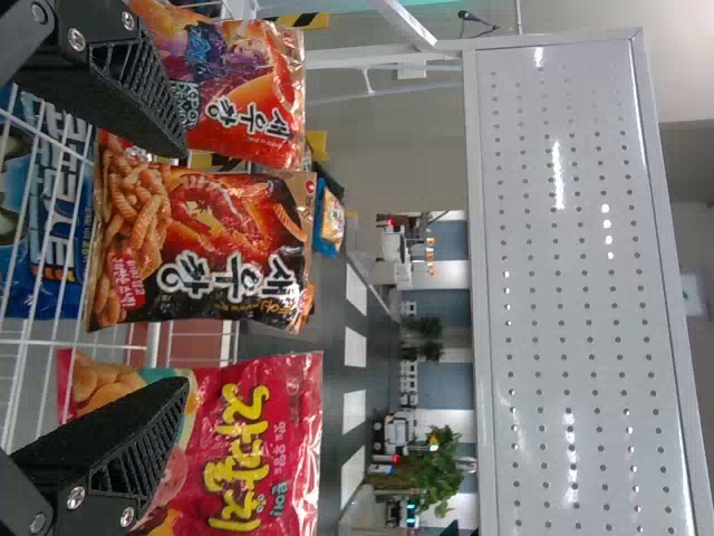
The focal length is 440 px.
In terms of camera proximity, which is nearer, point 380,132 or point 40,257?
point 40,257

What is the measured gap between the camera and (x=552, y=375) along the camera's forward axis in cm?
40.0

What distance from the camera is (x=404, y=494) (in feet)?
24.293

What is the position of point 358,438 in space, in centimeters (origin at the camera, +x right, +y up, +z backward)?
(-5.2, -270.5, -685.3)

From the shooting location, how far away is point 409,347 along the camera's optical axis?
12.125m

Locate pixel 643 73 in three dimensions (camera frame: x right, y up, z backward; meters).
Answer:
(0.291, 0.200, -0.451)

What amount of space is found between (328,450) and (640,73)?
5.262 meters

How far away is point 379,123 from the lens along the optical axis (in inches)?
71.49

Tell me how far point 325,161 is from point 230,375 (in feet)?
5.398

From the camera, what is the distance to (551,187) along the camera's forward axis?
43.9 centimetres

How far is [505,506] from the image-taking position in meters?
0.384

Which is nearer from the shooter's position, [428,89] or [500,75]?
[500,75]

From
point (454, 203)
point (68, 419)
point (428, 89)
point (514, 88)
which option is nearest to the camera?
point (68, 419)

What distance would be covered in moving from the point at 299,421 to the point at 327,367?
16.065 ft

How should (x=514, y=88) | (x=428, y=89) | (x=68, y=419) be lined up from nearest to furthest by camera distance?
1. (x=68, y=419)
2. (x=514, y=88)
3. (x=428, y=89)

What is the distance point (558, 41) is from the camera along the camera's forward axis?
1.550 feet

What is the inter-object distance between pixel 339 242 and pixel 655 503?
1.457 m

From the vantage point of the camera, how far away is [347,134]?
72.36 inches

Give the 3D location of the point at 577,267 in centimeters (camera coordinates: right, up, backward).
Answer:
(20.6, -0.2, -41.8)

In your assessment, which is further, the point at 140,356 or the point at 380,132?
the point at 380,132

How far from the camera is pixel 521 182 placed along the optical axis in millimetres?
445

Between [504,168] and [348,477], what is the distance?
20.954ft

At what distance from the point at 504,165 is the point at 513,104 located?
7.2 cm
